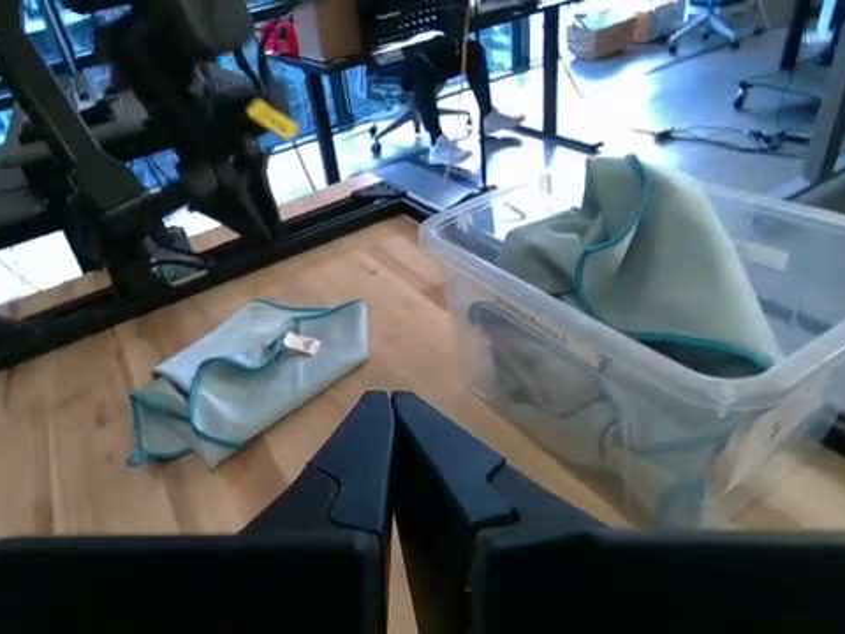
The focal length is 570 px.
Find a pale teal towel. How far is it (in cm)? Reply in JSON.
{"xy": [238, 379], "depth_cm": 52.1}
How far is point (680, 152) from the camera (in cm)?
289.7
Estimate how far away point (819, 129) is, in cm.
231.8
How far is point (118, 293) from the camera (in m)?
0.71
